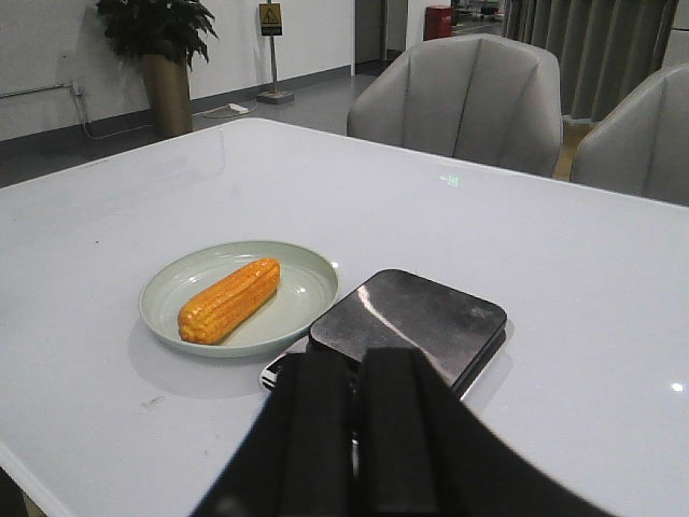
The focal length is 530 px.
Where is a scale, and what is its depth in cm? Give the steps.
Position in the image: (415, 320)
Opposite edges: (309, 328), (505, 337)
Span in pixels = √((505 − 309)² + (337 − 328)²) = 196 px
Physical span ≈ 16.9 cm
Distance from the camera = focal length × physical span ÷ span in pixels = 530 × 16.9 ÷ 196 = 45.7 cm
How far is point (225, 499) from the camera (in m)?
0.074
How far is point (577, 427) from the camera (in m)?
0.410
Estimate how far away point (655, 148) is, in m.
1.002
